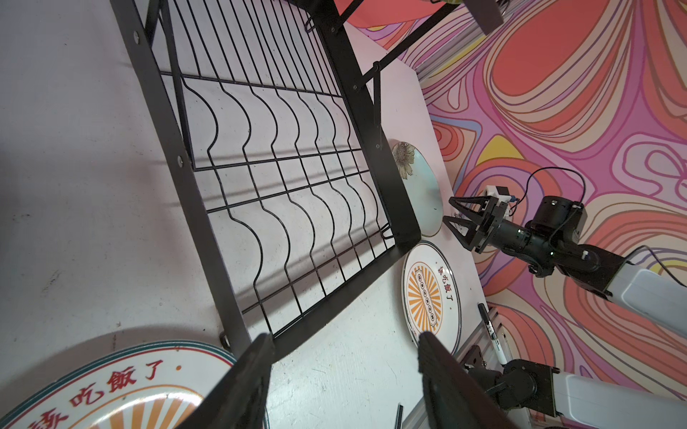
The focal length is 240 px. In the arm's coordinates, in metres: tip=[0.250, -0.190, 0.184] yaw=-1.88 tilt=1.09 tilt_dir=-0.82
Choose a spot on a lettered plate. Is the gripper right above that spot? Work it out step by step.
Lettered plate: pixel (141, 388)
Spot straight below the gripper: (207, 338)
Gap right in the image ≈ -0.038 m
Gap up in the image ≈ -0.028 m
Image right, in the arm's axes = (cos(yaw), sin(yaw)) = (cos(-1.88), sin(-1.88)) = (-0.304, -0.953)
Image up, in the arm's axes = (-sin(yaw), cos(yaw)) = (0.953, -0.304)
Move = gap right * image right + gap up * image up = -0.038 * (-0.304, -0.953) + (-0.028) * (0.953, -0.304) = (-0.015, 0.045) m
New position = tip + move = (0.250, -0.190) + (-0.015, 0.045) = (0.235, -0.145) m
Distance to move = sqrt((-0.015)^2 + 0.045^2) = 0.047 m
Lined up (within 0.02 m)? 0.047 >= 0.02, so no
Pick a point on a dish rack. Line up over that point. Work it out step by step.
Dish rack: pixel (294, 200)
Spot straight below the gripper: (207, 338)
Gap right in the image ≈ 0.060 m
Gap up in the image ≈ 0.137 m
Image right, in the arm's axes = (cos(yaw), sin(yaw)) = (cos(-1.88), sin(-1.88)) = (-0.304, -0.953)
Image up, in the arm's axes = (-sin(yaw), cos(yaw)) = (0.953, -0.304)
Move = gap right * image right + gap up * image up = 0.060 * (-0.304, -0.953) + 0.137 * (0.953, -0.304) = (0.112, -0.099) m
New position = tip + move = (0.250, -0.190) + (0.112, -0.099) = (0.362, -0.289) m
Distance to move = sqrt(0.112^2 + (-0.099)^2) = 0.149 m
Lined up already (within 0.02 m)? 0.149 >= 0.02, so no
